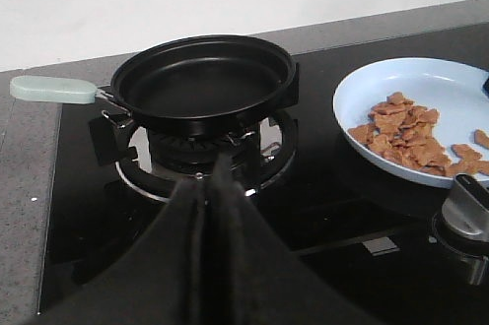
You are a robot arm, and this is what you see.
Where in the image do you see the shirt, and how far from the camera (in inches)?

Not in frame.

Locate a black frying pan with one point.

204,79

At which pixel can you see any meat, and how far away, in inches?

409,136, 17 in

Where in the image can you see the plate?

450,93

